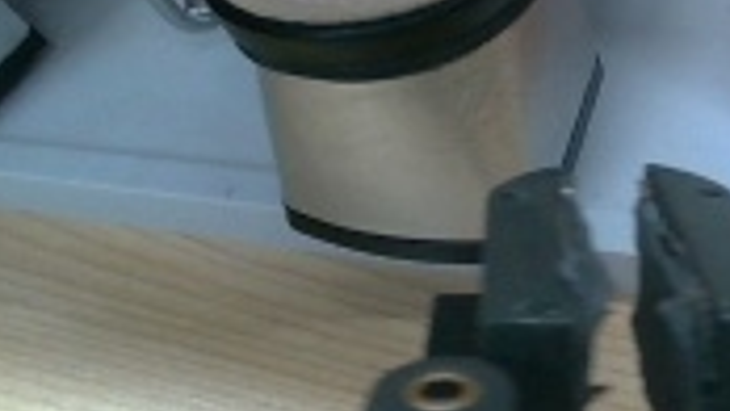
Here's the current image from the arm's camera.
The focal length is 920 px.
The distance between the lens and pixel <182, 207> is 7.5 in.
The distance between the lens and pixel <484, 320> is 3.0 in.
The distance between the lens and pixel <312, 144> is 5.8 in.
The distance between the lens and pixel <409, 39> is 4.9 in.
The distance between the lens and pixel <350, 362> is 6.6 in.
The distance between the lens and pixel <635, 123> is 6.8 in.
